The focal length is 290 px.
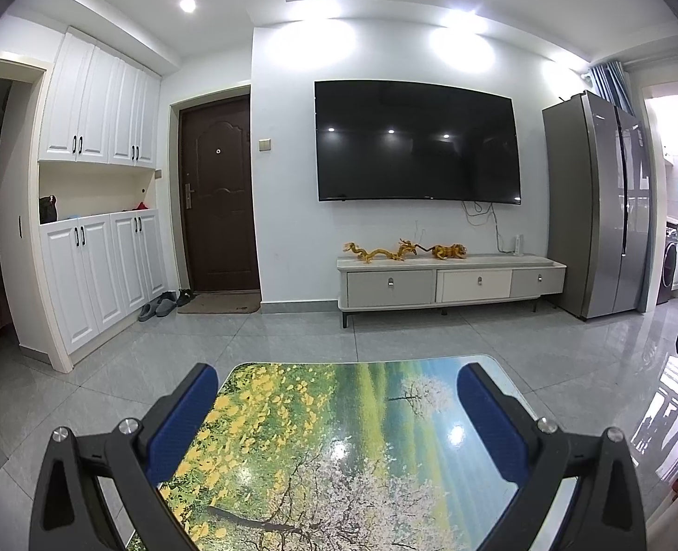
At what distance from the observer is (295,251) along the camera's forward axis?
2078mm

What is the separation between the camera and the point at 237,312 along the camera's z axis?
220.3 centimetres

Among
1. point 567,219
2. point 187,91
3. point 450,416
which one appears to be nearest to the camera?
point 450,416

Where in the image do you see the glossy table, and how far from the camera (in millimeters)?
(333, 456), 351 millimeters

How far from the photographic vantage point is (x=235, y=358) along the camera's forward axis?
1.52 metres

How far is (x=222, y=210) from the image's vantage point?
2.61 meters

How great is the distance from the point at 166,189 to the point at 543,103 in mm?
3663

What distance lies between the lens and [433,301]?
6.040 ft

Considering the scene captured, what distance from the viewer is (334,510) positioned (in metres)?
0.26

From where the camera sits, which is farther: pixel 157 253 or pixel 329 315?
pixel 157 253

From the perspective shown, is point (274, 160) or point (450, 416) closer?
point (450, 416)

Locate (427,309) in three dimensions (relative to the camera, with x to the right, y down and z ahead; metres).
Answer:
(0.670, 0.258, 2.087)

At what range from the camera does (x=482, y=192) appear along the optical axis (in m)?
1.88

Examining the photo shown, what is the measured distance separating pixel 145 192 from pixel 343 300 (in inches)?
90.54

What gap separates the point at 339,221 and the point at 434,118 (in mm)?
1042

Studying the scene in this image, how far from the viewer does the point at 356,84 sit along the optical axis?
1.70 metres

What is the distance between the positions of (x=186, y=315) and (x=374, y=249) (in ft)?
5.36

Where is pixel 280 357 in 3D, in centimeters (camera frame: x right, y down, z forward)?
(-32.6, 45.9, 153.2)
